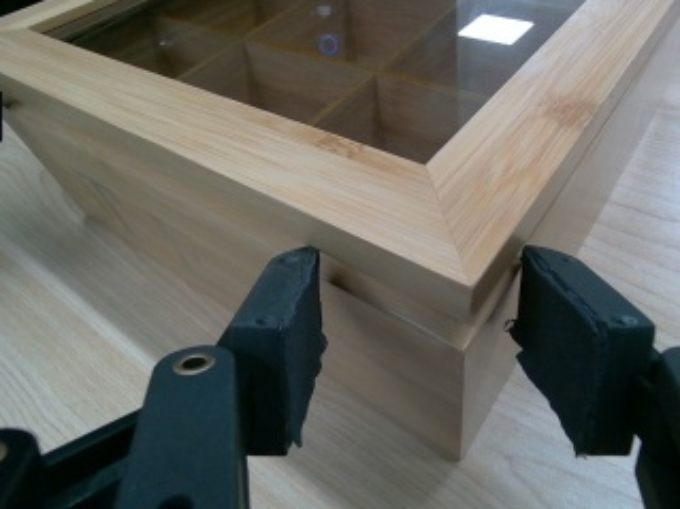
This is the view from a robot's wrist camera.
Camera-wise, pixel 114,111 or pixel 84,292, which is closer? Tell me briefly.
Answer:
The closer one is pixel 114,111.
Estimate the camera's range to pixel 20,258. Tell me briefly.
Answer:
Close to 25.4 cm.
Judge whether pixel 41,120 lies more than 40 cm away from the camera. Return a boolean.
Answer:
False
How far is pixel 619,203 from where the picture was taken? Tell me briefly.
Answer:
The depth is 19.8 cm.
